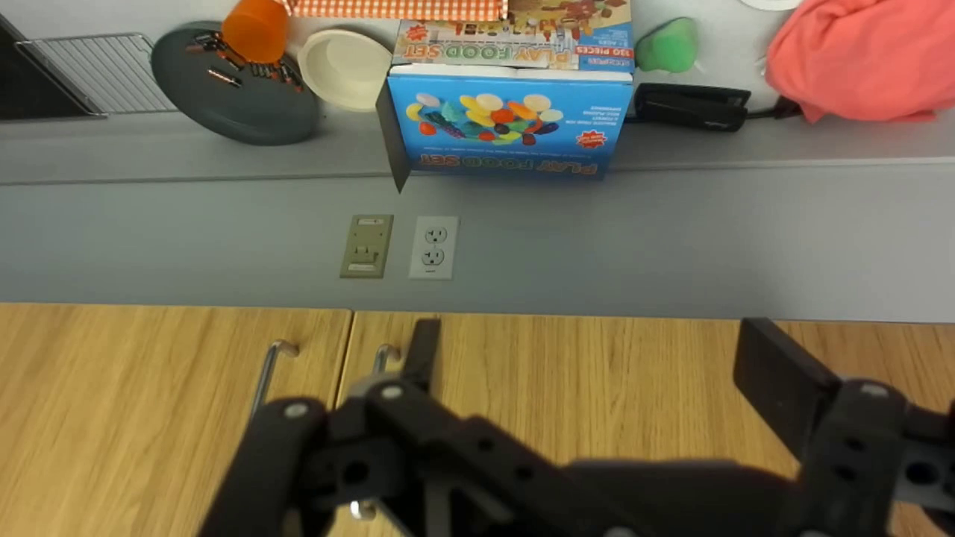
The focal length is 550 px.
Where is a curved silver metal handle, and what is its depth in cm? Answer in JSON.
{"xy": [280, 347], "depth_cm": 37.8}
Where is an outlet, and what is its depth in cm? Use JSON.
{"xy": [436, 230], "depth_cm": 84.9}
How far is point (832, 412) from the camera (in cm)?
10.2
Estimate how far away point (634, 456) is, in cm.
33.4
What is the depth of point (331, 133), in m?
0.976
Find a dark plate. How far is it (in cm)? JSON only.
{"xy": [260, 114], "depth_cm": 93.8}
